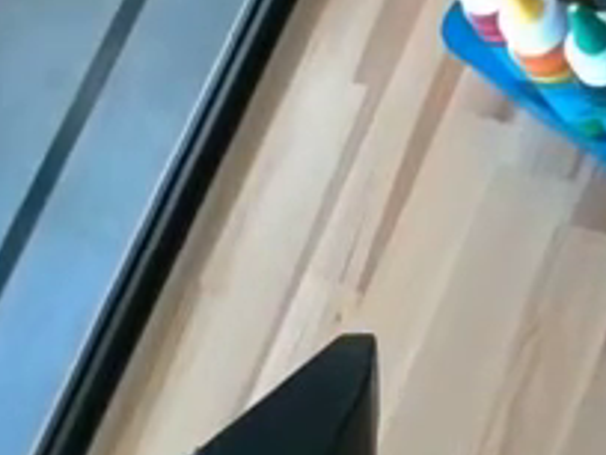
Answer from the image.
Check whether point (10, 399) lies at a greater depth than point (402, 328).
yes
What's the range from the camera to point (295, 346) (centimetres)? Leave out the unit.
54
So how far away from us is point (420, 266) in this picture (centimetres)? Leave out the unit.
51
